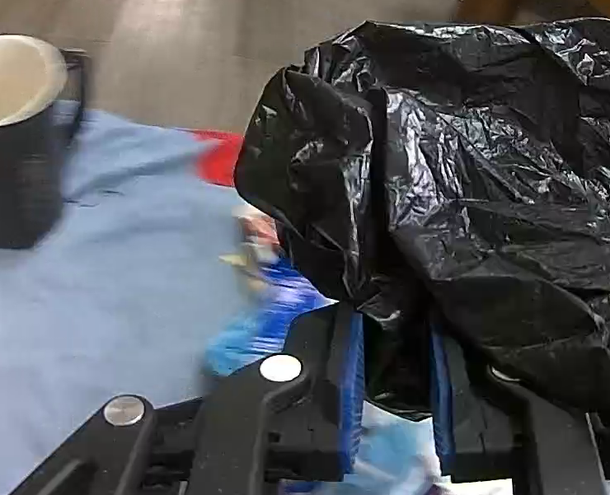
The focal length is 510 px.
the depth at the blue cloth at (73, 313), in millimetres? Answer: 295
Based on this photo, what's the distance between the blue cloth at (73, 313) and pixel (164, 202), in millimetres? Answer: 105
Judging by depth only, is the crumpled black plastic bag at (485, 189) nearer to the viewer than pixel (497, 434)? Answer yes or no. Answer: No.
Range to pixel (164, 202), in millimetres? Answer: 353
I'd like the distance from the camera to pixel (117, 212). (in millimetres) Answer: 341
